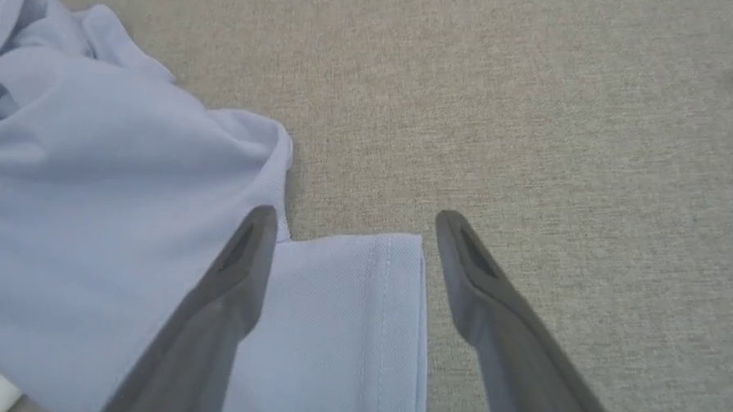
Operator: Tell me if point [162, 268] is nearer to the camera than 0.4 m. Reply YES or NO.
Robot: YES
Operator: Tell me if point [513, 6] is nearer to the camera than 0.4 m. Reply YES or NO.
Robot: YES
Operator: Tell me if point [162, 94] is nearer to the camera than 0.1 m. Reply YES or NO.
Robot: NO
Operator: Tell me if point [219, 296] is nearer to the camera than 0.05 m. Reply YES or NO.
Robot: NO
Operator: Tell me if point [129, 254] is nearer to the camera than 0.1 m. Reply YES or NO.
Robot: NO
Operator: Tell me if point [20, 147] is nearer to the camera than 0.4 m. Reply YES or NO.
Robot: YES
